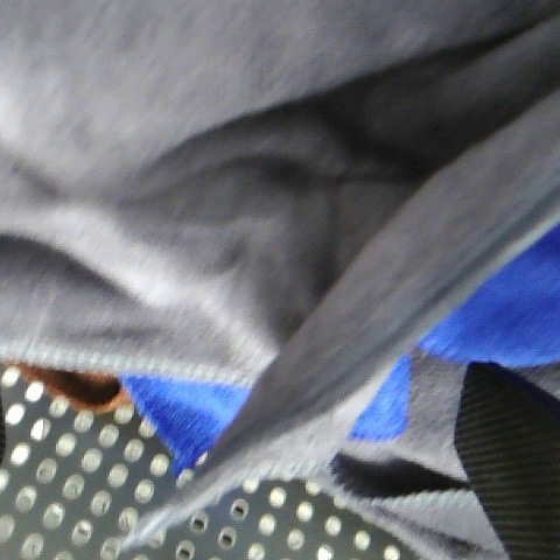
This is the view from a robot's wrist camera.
Given the gripper's current pointing direction, how far ahead of the fingertips is the blue cloth at pixel 537,303? [centimeters]
about 1.3 cm

What is the distance that the fingertips are from the dark charcoal-grey towel at pixel 153,198? [centimeters]
about 4.6 cm

Work out how much the end effector should move sideways and vertically to point at the blue cloth at pixel 537,303. [centimeters]
right 6.7 cm; up 1.7 cm

